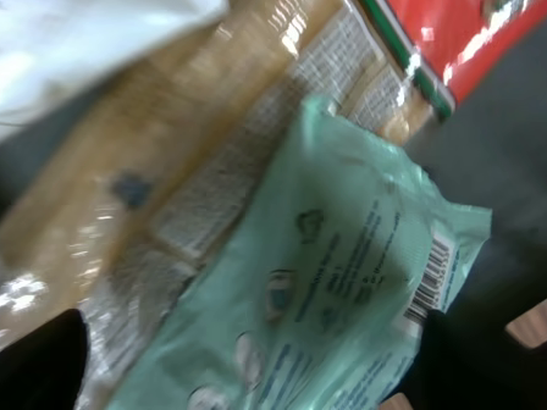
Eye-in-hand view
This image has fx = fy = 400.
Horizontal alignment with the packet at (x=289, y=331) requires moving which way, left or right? Right
